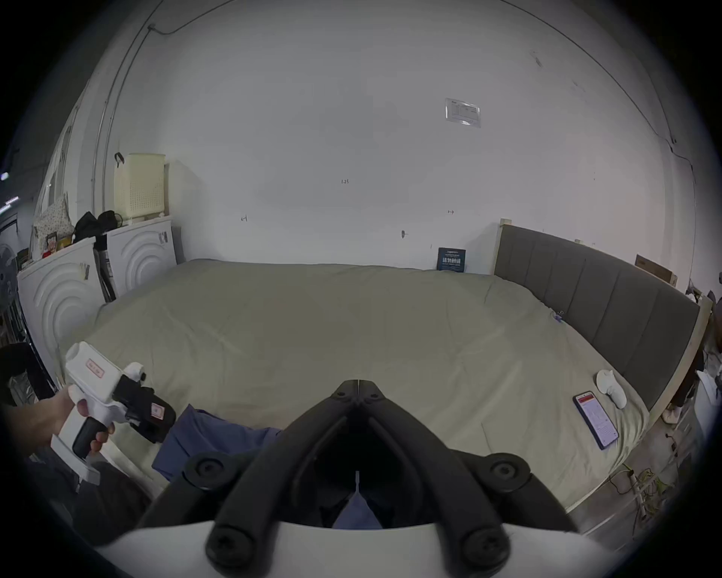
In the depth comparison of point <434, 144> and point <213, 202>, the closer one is point <434, 144>.
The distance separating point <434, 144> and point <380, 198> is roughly 45.1 cm.
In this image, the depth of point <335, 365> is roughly 43.2 cm.
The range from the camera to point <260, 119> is 93.3 cm.
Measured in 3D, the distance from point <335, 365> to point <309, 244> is 91.8 cm.
